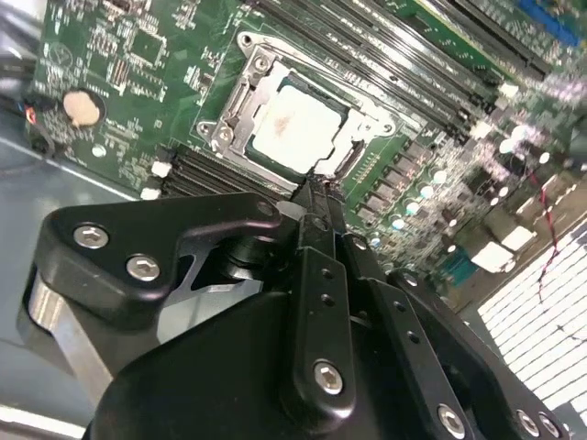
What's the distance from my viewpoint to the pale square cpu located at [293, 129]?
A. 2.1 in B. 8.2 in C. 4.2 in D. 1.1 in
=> B. 8.2 in
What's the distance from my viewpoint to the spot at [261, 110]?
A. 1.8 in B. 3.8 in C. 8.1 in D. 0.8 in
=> C. 8.1 in
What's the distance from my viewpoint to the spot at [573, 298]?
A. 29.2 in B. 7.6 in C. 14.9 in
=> B. 7.6 in
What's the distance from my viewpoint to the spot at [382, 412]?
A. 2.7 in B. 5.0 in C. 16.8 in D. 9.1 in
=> A. 2.7 in
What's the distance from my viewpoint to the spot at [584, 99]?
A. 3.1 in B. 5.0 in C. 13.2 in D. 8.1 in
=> D. 8.1 in
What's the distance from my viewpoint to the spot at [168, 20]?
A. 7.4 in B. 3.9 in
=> A. 7.4 in
